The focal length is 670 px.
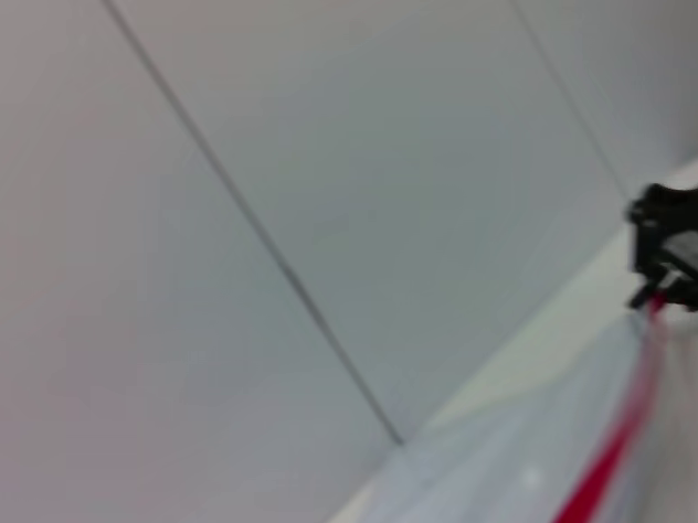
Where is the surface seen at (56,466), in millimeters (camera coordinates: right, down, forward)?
(-170, 120, 394)

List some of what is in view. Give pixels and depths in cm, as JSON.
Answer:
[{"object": "zipper", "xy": [615, 451], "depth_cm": 35.5}]

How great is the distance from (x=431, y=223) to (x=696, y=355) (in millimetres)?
224

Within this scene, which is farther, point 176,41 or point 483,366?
point 483,366

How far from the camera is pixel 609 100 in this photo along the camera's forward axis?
2.328 ft

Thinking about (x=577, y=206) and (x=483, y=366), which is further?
(x=577, y=206)

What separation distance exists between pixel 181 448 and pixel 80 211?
16.3cm

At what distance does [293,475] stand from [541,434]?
6.66 inches

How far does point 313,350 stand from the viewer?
484 millimetres

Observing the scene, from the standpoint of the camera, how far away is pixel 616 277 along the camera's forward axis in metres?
0.582

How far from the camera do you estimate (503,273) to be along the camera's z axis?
0.595 metres

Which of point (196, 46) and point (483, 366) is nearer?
point (196, 46)

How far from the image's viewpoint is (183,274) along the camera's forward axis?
445mm

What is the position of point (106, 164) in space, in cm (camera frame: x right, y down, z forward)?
(-15.5, -6.2, 43.1)

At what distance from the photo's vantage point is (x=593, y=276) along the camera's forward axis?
2.028ft

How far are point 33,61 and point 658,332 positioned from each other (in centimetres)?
43.8

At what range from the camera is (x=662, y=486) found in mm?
314

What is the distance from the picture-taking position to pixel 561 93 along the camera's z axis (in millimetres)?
669
